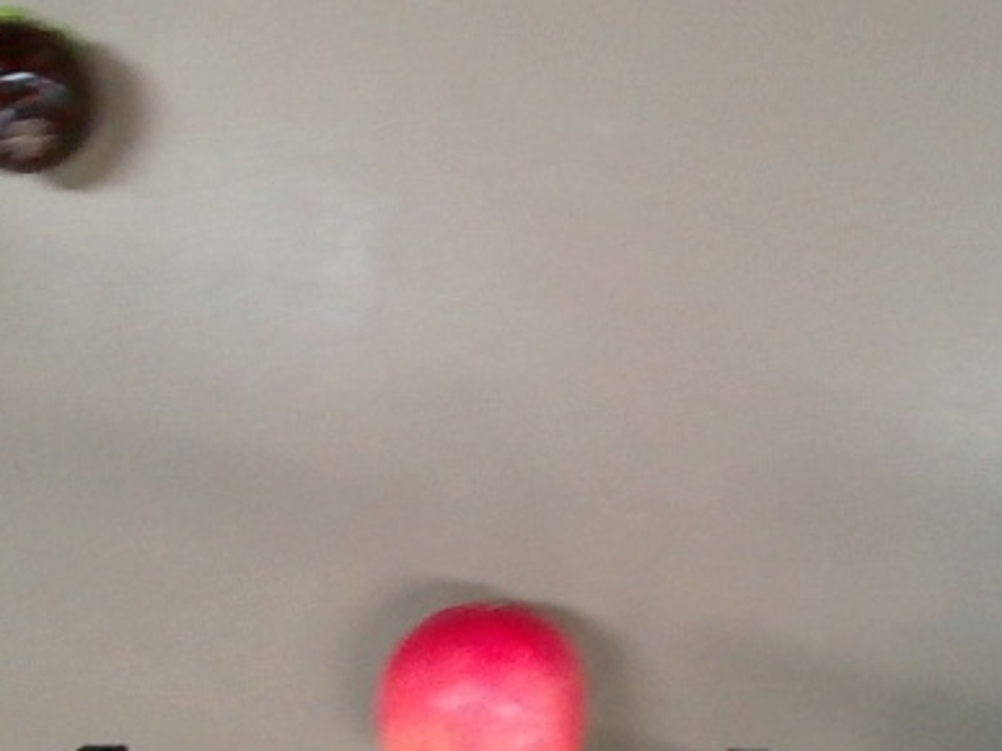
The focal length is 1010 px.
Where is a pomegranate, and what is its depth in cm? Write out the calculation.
Pixel: (485, 682)
Endpoints: (379, 722), (583, 722)
Apparent size = 583 - 379 = 204 px
Real size ~ 7.2 cm
Distance from the camera = focal length * real size / apparent size = 1010 * 7.2 / 204 = 35.6 cm
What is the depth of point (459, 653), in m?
0.348
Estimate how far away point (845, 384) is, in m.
0.379
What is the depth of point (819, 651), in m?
0.386
